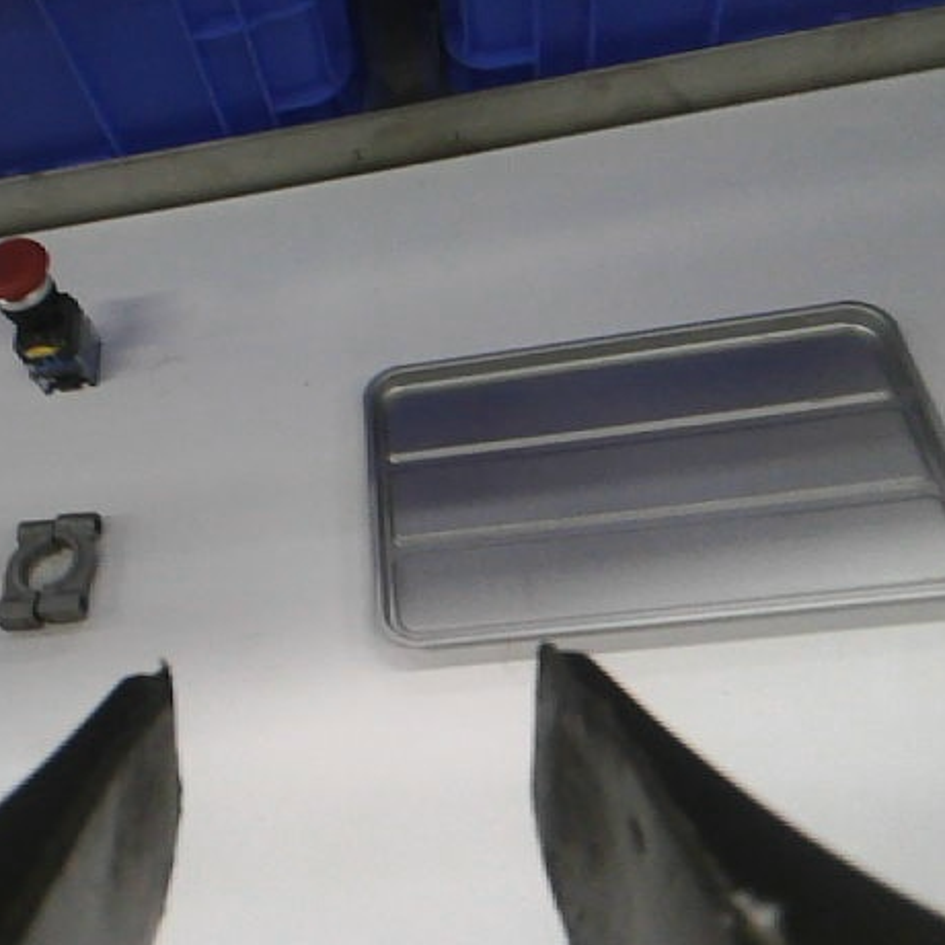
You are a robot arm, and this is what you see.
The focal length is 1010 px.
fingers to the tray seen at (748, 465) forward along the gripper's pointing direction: 0.298 m
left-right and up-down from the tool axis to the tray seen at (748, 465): 0.166 m right and 0.079 m down
